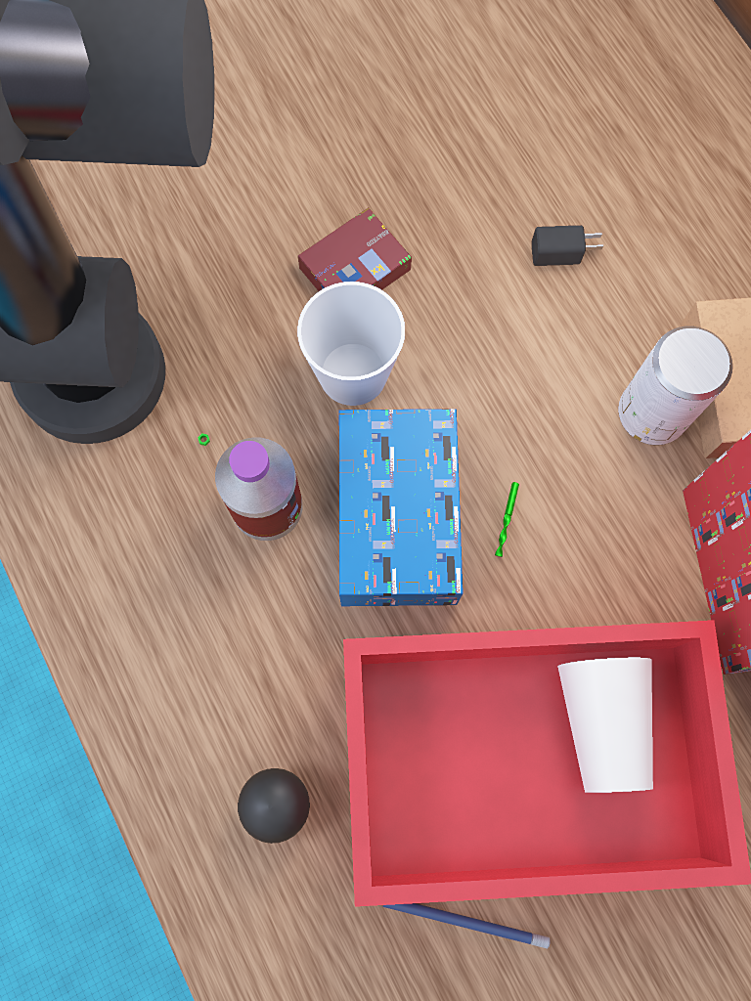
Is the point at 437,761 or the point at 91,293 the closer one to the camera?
the point at 91,293

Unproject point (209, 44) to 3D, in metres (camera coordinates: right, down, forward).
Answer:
(-0.109, -0.300, 0.639)

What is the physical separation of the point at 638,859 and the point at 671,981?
95 mm

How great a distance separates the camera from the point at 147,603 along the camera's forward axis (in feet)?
2.83

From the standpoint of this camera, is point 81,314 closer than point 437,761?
Yes

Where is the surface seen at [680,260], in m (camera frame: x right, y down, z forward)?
(0.299, -0.236, 0.955)

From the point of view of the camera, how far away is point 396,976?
78.3cm

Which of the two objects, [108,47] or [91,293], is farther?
[91,293]

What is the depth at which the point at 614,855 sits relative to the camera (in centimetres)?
80.5

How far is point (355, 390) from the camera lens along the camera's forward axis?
2.802 feet

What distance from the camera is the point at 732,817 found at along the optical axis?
2.444ft

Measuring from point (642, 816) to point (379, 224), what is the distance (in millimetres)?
587

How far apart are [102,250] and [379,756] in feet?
1.81

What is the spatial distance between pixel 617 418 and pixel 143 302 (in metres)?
0.47

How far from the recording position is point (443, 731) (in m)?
0.83

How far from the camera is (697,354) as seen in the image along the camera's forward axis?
0.80 meters

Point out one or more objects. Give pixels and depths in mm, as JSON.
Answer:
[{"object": "pen", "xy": [472, 924], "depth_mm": 785}, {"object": "cup", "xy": [351, 340], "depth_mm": 920}]

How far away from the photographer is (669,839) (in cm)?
80.9
